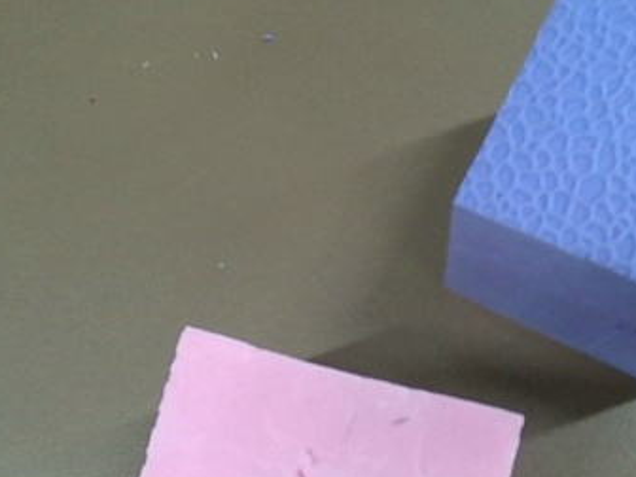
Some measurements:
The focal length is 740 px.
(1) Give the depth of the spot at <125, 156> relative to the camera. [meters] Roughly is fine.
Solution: 0.22 meters
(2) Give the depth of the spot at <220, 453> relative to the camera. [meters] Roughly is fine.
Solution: 0.13 meters
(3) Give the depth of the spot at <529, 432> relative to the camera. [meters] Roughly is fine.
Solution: 0.17 meters
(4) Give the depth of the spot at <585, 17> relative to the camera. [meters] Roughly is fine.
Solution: 0.14 meters
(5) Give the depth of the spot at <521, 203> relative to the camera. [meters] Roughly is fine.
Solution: 0.13 meters
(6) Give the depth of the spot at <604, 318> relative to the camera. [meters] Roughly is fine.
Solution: 0.15 meters
